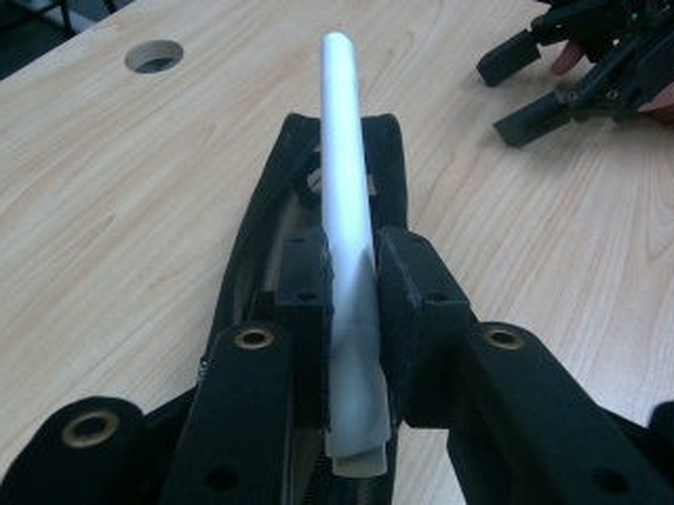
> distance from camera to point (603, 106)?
Somewhere near 26.9 centimeters.
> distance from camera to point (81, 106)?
Somewhere near 34.1 centimeters.
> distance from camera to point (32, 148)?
Somewhere near 31.4 centimeters.
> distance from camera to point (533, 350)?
Somewhere near 7.2 centimeters.
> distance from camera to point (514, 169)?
Somewhere near 30.6 centimeters.
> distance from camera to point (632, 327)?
Somewhere near 24.3 centimeters.
